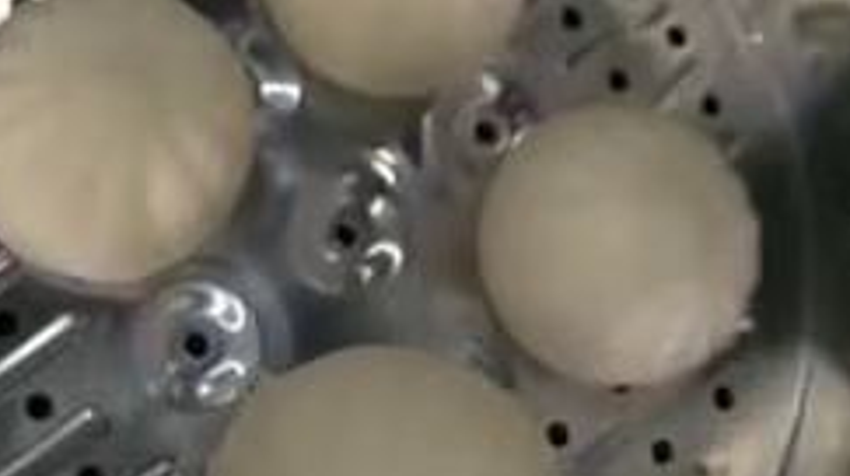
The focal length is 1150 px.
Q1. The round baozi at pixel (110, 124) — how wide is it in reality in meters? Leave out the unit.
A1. 0.071

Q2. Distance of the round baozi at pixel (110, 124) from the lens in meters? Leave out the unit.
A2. 0.262

